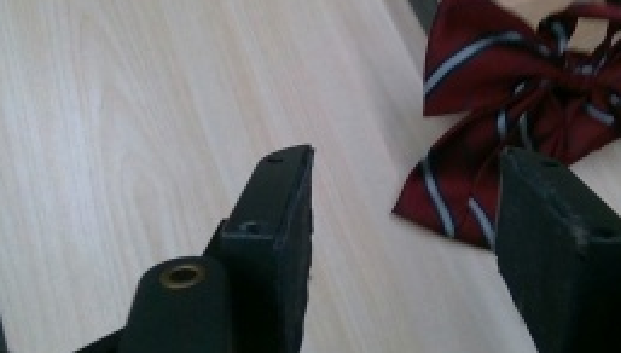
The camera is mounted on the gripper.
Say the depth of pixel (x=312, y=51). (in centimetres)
approx. 26.8 cm

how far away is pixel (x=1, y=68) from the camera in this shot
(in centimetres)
approx. 26.9 cm

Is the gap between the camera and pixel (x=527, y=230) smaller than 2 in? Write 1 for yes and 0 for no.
0

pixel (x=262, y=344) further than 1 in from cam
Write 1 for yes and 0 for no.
1

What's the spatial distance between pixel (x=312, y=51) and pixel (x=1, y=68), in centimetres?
approx. 15.4 cm

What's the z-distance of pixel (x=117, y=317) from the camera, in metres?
approx. 0.237 m

